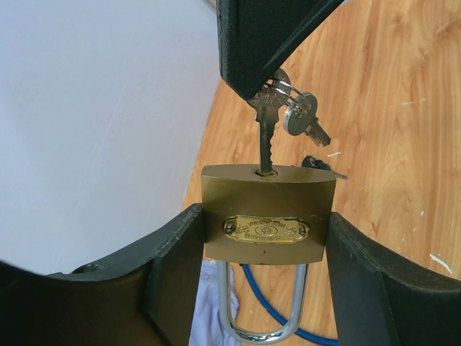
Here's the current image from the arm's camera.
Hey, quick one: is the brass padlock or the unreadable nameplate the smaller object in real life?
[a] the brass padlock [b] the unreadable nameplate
b
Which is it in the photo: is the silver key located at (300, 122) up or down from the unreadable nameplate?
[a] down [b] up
b
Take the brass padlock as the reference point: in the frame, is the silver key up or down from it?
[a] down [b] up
b
